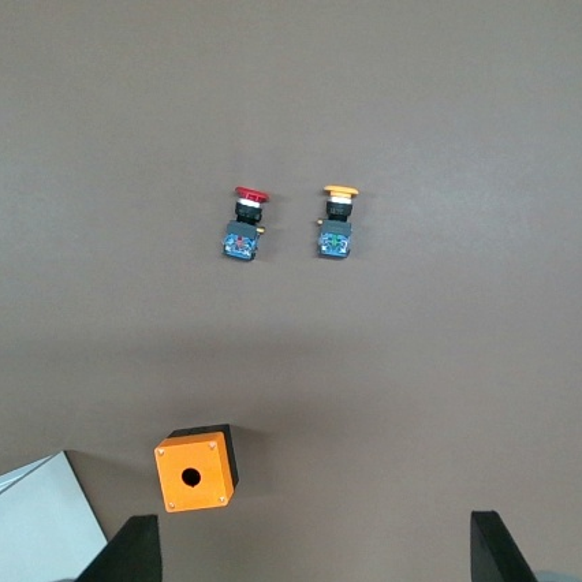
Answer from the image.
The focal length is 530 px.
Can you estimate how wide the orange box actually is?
8.5 cm
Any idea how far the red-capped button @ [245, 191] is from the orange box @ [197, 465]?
30.9 cm
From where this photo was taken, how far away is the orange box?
59.2 cm
